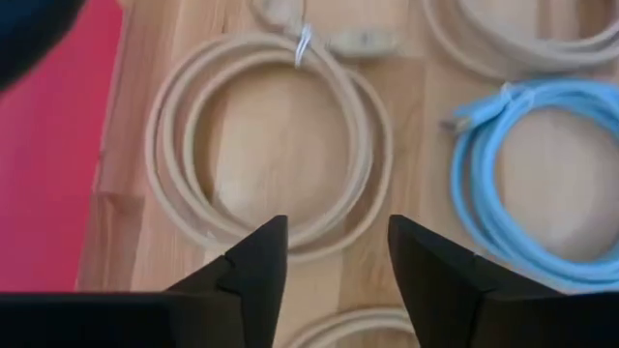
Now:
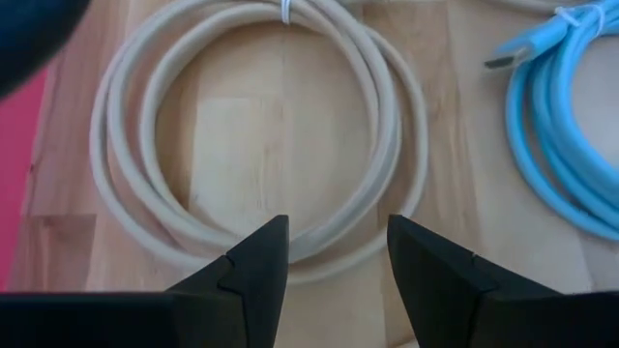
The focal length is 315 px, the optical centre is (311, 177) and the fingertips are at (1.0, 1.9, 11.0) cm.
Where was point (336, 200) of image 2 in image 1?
[319, 208]
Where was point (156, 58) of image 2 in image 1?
[198, 90]
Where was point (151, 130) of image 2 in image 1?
[190, 141]
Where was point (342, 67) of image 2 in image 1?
[335, 107]
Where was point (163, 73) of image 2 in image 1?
[203, 100]
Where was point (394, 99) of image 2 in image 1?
[367, 139]
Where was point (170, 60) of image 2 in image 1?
[208, 91]
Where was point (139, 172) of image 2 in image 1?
[180, 173]
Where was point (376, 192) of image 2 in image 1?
[349, 206]
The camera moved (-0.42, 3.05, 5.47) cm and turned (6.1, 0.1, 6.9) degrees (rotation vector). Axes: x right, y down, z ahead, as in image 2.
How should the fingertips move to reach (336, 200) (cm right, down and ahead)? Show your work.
In image 1: (319, 208)
Lens distortion: small
Corrected for the turn = (319, 208) rotated by (-6.1, -0.1, -6.9) degrees = (324, 241)
Parallax in y = 241 - 200 = 41 px
Pixels from centre = 241 - 177 = 64 px
Depth = (focal length * move down - pixels from centre * move ahead) / parallax = (315 * 3.05 - 64 * 5.47) / 41 = (960.75 - 350.08) / 41 = 610.67 / 41 = 14.9 cm
Right of the camera = (x - centre x) * depth / focal length = (336 - 311) * 14.9 / 315 = 1.2 cm
Down from the camera = (y - centre y) * depth / focal length = (200 - 177) * 14.9 / 315 = 1.1 cm
From the fingertips = (right, down, depth) - fingertips = (1.2, 1.1, 14.9) - (1.0, 1.9, 11.0) = (0.2, -0.8, 3.9) cm
Is that point where the fingertips would close? no
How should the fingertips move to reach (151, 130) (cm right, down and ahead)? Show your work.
In image 1: (190, 141)
Lens distortion: small
Corrected for the turn = (190, 141) rotated by (-6.1, -0.1, -6.9) degrees = (188, 189)
Parallax in y = 189 - 130 = 59 px
Pixels from centre = 189 - 177 = 12 px
Depth = (focal length * move down - pixels from centre * move ahead) / parallax = (315 * 3.05 - 12 * 5.47) / 59 = (960.75 - 65.64) / 59 = 895.11 / 59 = 15.2 cm
Right of the camera = (x - centre x) * depth / focal length = (151 - 311) * 15.2 / 315 = -7.7 cm
Down from the camera = (y - centre y) * depth / focal length = (130 - 177) * 15.2 / 315 = -2.3 cm
From the fingertips = (right, down, depth) - fingertips = (-7.7, -2.3, 15.2) - (1.0, 1.9, 11.0) = (-8.7, -4.2, 4.2) cm
Is that point where the fingertips would close? no
